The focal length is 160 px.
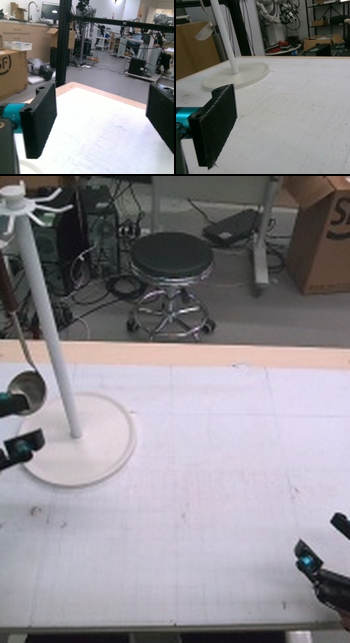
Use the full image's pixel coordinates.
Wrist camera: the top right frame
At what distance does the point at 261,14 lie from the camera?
2.677 m

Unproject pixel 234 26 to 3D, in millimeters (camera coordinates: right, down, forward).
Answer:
(-255, -562, 1492)

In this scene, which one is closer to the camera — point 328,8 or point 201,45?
point 201,45

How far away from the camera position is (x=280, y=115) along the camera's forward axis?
0.268 meters

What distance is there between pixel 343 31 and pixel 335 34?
8.23 inches

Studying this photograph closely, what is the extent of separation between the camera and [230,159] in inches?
8.20

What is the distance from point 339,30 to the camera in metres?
2.829

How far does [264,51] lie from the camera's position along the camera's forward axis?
2693mm

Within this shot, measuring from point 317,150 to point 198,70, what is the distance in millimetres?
1929

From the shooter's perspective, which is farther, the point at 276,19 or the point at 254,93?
the point at 276,19

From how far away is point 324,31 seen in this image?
3001mm

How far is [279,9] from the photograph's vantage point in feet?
9.503

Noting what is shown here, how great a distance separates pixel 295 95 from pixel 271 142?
0.424ft

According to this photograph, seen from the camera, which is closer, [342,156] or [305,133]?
[342,156]

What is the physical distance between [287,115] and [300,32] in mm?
3302

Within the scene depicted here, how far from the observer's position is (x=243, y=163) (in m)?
0.196

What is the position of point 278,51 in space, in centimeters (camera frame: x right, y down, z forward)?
(28.8, -65.2, 285.3)

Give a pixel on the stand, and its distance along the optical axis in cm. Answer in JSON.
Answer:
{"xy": [237, 76], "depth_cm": 47.7}
